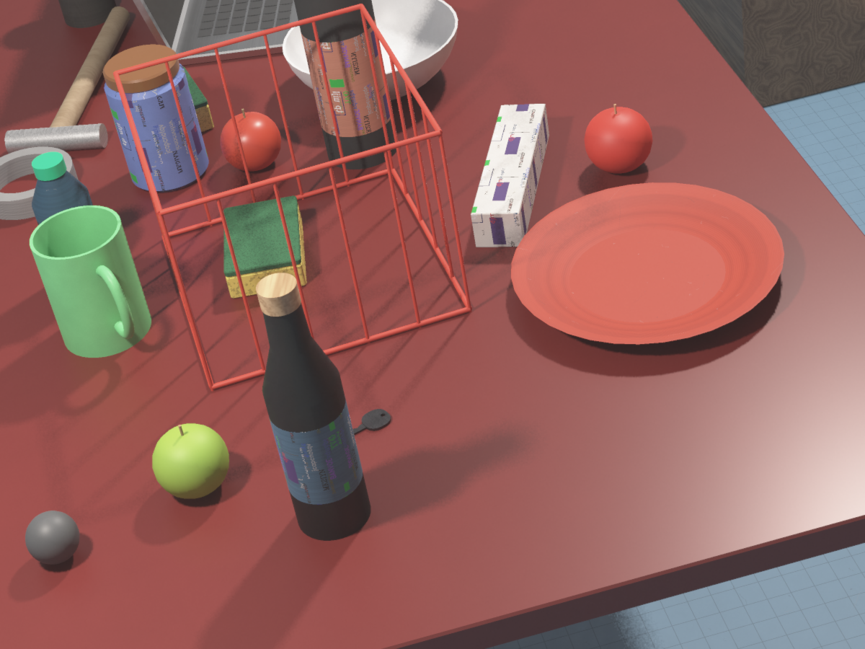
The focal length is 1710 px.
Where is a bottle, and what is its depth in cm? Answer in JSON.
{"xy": [310, 419], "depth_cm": 127.5}
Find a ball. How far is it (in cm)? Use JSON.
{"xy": [52, 537], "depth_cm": 135.0}
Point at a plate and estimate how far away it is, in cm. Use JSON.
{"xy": [647, 263], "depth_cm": 157.0}
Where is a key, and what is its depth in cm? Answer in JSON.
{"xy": [373, 421], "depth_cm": 145.4}
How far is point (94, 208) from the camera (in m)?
1.582
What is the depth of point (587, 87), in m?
1.842
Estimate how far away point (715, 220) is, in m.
1.595
